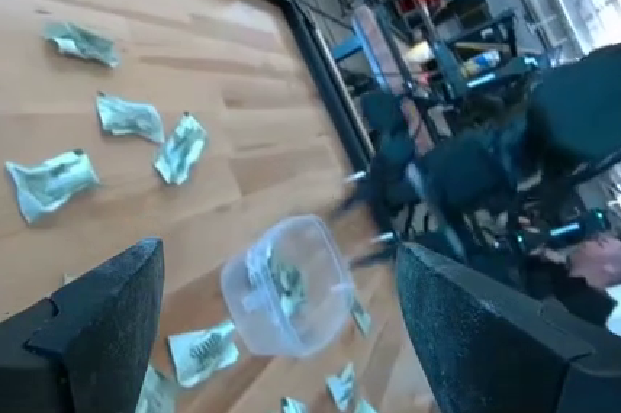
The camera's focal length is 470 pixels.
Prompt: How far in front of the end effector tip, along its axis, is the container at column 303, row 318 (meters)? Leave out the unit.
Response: 0.253

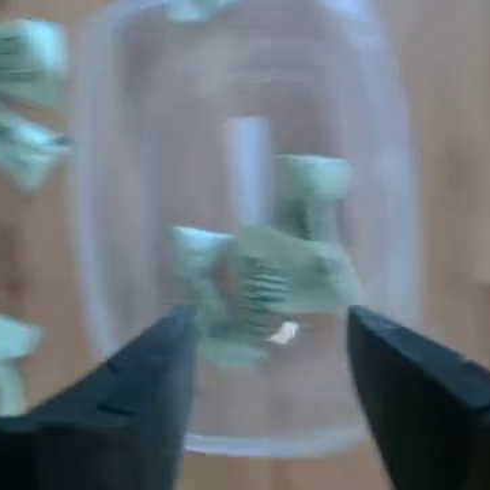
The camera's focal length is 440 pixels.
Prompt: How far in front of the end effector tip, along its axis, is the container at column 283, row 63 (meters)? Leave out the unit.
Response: 0.091

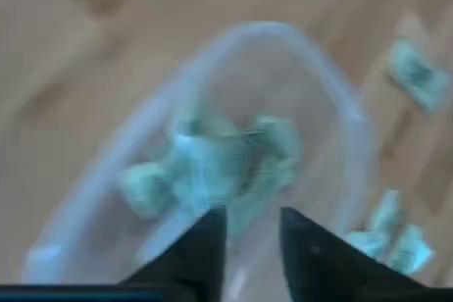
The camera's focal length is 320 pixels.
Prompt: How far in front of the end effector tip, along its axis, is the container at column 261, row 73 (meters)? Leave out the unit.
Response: 0.088

